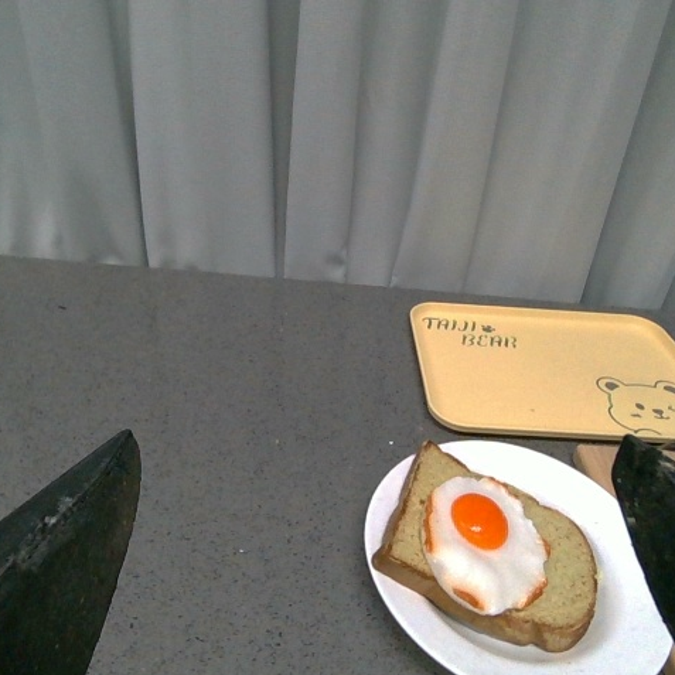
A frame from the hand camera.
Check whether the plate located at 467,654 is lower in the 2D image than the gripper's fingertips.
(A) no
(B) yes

(B)

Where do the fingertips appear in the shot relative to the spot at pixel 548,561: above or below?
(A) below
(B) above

(B)

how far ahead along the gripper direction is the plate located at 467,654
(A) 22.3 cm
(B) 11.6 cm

(B)

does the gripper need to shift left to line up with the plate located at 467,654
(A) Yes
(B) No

(B)

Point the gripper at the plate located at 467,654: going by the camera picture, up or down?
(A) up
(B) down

(B)

